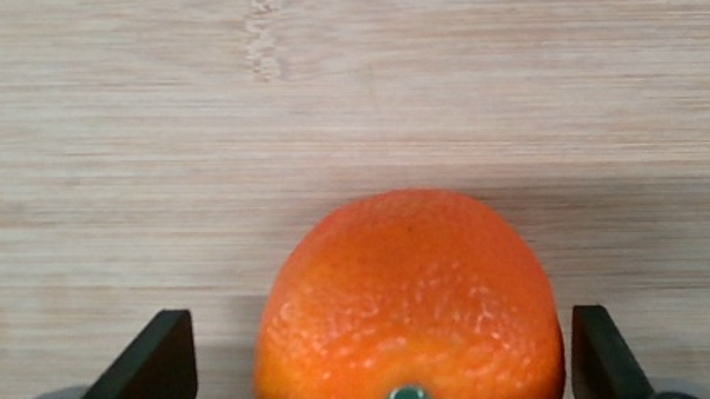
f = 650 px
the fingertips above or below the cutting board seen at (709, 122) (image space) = below
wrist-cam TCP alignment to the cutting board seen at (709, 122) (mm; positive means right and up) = 82, 58
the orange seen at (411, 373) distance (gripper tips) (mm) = 54
